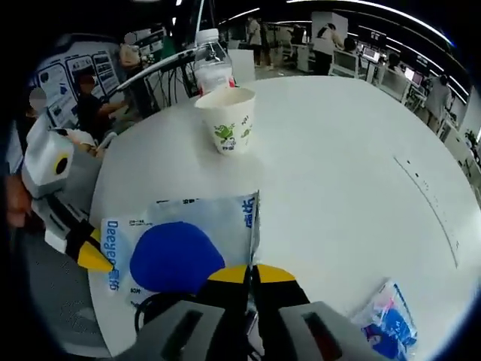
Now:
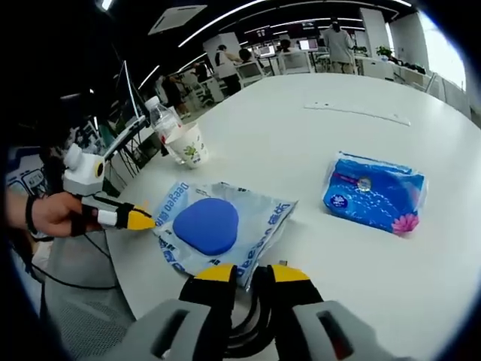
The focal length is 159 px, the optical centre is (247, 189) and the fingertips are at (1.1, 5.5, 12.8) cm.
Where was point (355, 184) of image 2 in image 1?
[368, 337]
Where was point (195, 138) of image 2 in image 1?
[241, 119]
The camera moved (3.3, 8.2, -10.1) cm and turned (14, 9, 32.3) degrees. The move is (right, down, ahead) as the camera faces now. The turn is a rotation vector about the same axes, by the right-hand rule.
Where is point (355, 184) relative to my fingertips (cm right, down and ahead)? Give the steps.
In image 1: (368, 337)
Lens distortion: too large to triangulate
Depth ≈ 16.3 cm
Right of the camera ≈ 13.3 cm
Down from the camera ≈ -0.6 cm
From the fingertips = (right, down, depth) − fingertips = (13.3, -0.6, 16.3) − (1.1, 5.5, 12.8) = (12.2, -6.1, 3.5) cm
Would the fingertips close on that exact spot? no
